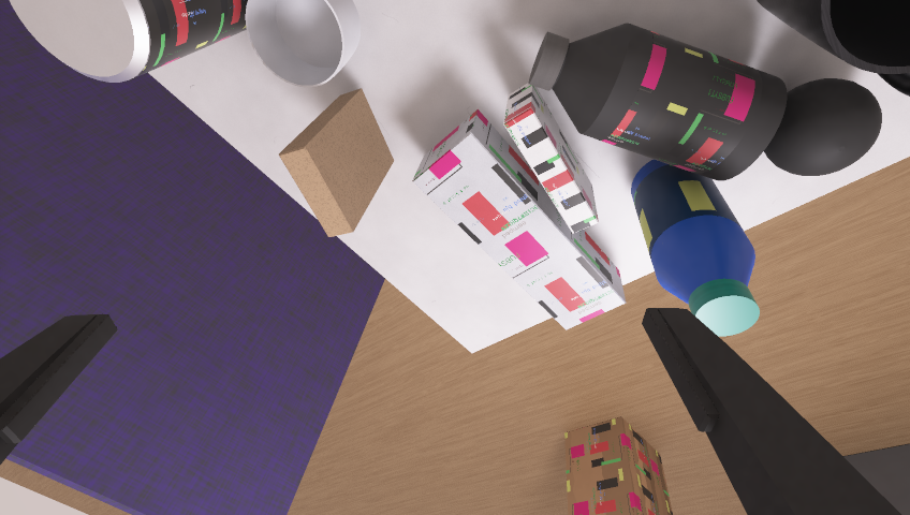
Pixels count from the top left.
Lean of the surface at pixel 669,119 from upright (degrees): 89
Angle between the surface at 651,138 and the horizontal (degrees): 25
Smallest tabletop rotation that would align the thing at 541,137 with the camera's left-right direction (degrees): 55
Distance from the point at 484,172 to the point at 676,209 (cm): 12.4
